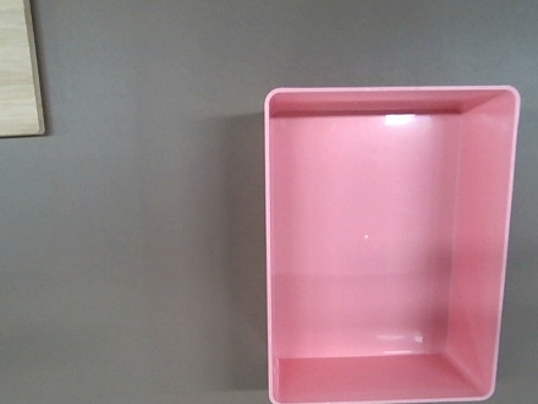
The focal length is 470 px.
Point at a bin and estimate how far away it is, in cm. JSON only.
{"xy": [389, 92], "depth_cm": 44.9}
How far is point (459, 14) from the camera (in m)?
0.520
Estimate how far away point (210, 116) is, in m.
0.535
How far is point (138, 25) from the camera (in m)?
0.513
